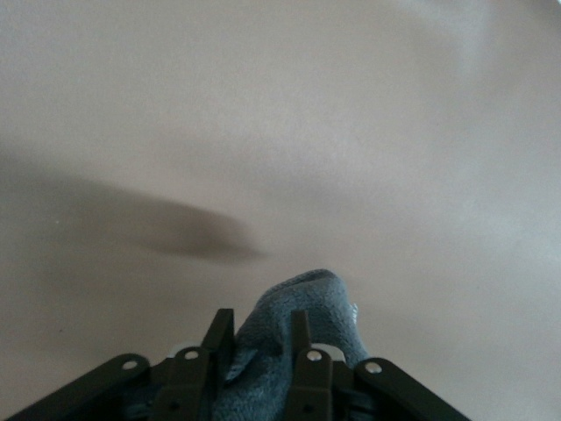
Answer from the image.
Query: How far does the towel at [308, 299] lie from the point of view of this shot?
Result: roughly 180 mm
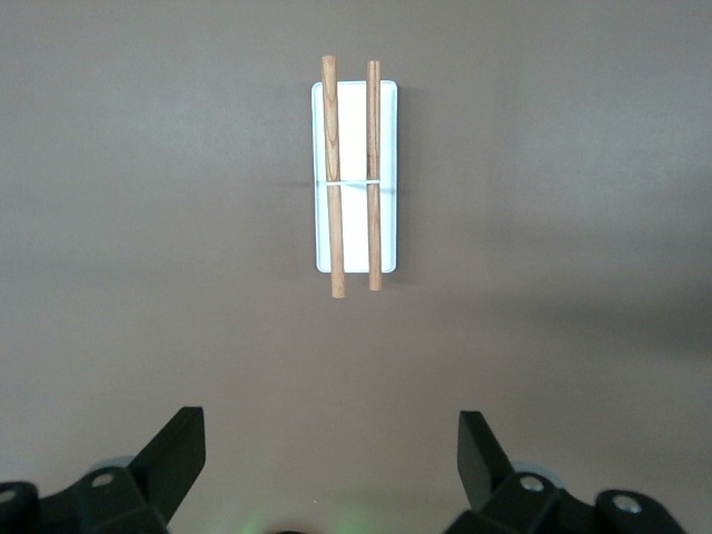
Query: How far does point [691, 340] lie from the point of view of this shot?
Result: roughly 586 mm
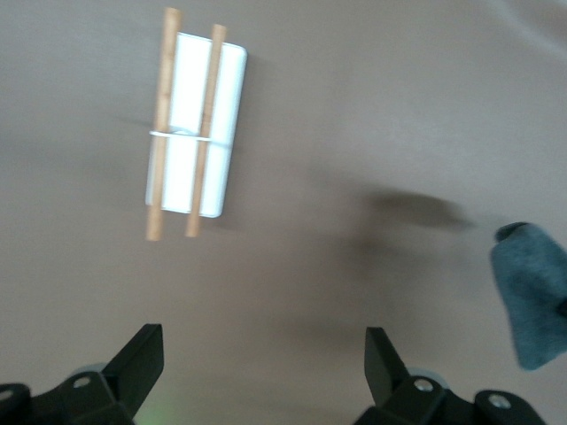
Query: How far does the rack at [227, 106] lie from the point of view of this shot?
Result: roughly 472 mm
